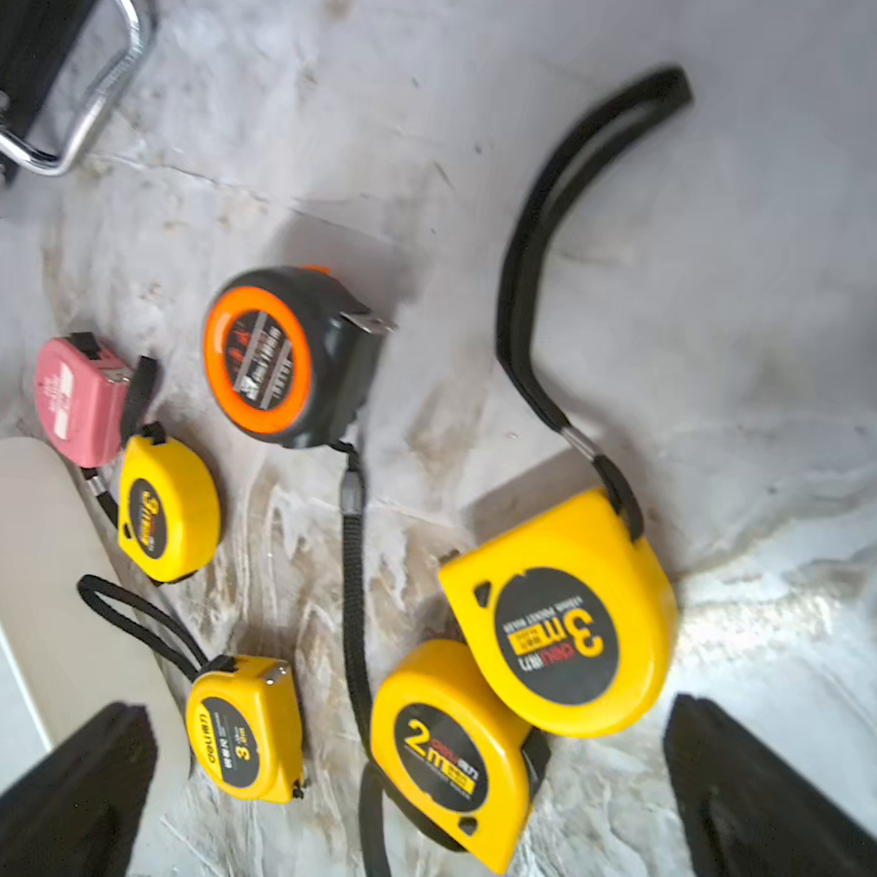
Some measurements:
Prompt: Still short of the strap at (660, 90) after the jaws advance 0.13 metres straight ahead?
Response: no

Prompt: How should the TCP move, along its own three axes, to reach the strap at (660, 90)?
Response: 59 millimetres to the right, then 94 millimetres up, then 91 millimetres forward

